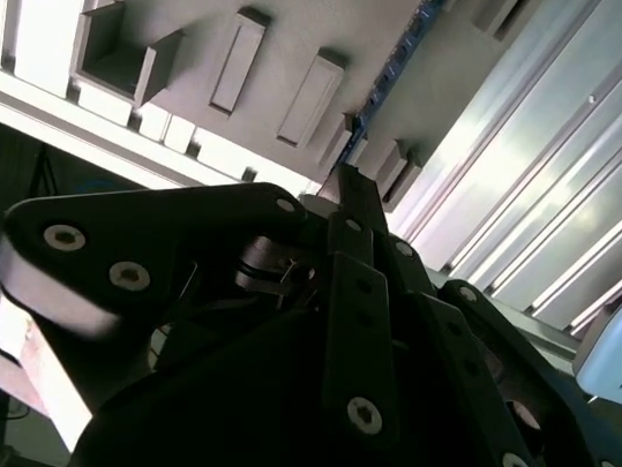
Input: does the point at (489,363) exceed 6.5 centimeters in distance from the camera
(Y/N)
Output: Y
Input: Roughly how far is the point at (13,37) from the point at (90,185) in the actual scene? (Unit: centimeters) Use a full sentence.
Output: The segment joining the point at (13,37) and the point at (90,185) has a length of 113.1 centimeters.
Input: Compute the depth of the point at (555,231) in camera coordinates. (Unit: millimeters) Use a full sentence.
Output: The z-distance from the camera to the point at (555,231) is 312 millimeters.
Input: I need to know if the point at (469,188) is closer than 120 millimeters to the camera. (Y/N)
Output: N
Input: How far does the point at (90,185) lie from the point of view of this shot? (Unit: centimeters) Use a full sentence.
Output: The point at (90,185) has a depth from the camera of 130.3 centimeters.
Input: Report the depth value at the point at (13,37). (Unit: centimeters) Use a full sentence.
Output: The point at (13,37) lies at roughly 26.7 centimeters from the camera.
